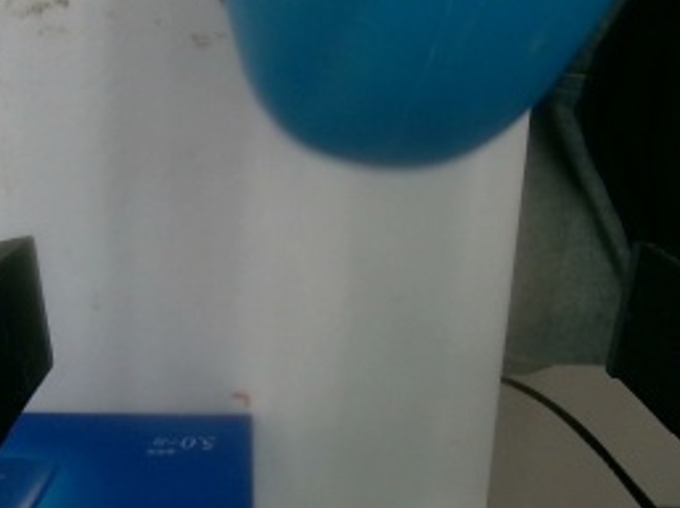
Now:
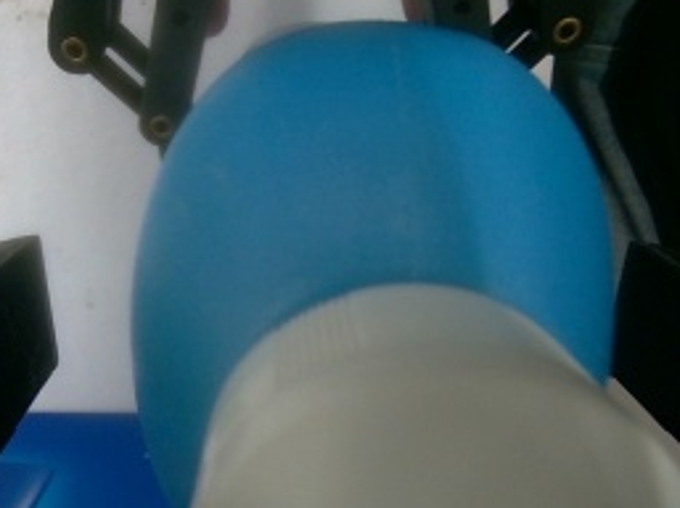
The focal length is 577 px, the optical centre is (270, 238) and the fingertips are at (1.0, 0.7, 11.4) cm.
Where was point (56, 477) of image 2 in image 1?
[61, 473]
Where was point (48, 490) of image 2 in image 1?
[53, 486]
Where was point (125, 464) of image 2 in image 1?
[129, 462]
